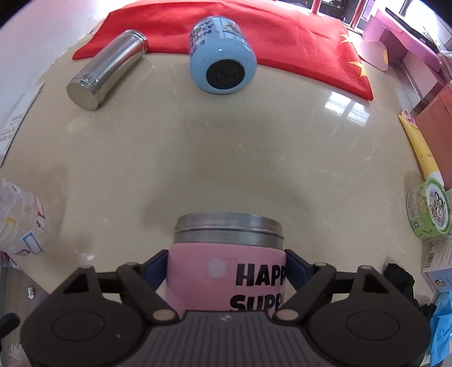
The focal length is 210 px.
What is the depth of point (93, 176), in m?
0.212
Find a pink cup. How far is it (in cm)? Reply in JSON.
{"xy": [226, 260], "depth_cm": 10.2}
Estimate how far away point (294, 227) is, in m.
0.200
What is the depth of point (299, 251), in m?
0.192
